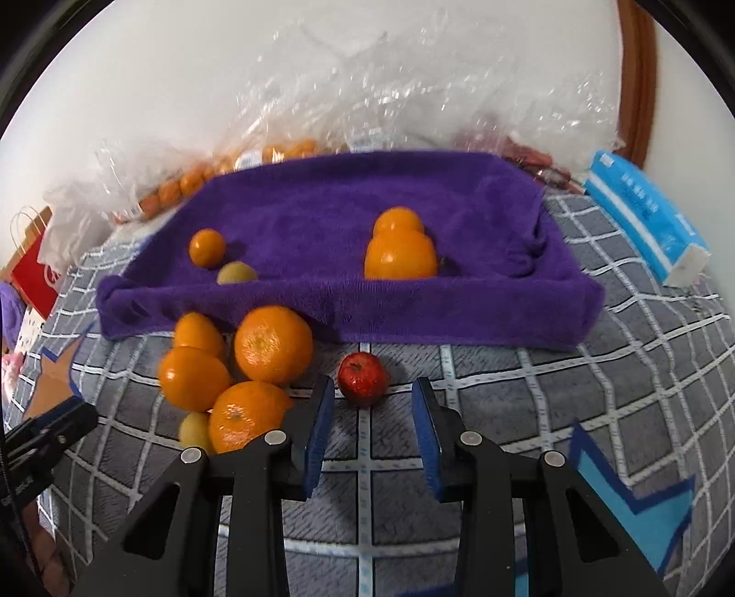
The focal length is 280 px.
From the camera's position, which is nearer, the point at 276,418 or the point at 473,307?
the point at 276,418

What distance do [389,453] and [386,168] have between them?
26.2cm

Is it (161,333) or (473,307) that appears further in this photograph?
(161,333)

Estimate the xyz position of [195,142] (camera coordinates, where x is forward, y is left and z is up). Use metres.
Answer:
(0.365, 0.320, 0.308)

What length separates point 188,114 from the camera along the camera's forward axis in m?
0.325

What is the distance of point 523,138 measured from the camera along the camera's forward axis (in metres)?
0.300

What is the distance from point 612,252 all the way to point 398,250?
0.652 ft

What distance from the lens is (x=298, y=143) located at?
12.54 inches

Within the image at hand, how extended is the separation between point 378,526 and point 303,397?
0.071 meters

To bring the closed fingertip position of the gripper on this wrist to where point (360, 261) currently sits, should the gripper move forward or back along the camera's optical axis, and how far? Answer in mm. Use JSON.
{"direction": "forward", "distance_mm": 62}

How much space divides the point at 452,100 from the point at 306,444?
318 mm

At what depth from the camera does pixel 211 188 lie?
0.264 metres

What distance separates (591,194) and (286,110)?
1.292 feet

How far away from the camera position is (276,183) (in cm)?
27.6

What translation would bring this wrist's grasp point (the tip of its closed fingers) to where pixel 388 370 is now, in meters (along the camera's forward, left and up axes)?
(0.011, -0.007, 0.008)

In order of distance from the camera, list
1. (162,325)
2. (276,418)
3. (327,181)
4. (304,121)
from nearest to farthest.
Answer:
(276,418) → (162,325) → (327,181) → (304,121)

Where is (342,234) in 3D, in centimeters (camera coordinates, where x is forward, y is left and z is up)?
(21.5, 2.4, 6.1)

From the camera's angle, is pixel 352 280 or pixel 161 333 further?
pixel 161 333

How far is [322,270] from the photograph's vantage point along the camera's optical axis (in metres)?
0.189

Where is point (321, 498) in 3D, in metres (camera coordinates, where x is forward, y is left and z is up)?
(0.100, 0.022, -0.078)

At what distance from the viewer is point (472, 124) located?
0.246m

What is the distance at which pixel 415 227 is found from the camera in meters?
0.169

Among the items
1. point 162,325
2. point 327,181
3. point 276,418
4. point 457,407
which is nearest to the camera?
point 276,418

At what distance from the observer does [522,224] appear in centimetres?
16.5

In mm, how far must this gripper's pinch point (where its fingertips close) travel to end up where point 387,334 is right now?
30

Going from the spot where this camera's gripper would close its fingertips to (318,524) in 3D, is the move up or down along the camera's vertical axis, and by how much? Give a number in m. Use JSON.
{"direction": "down", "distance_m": 0.050}

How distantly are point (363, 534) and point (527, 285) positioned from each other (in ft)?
0.435
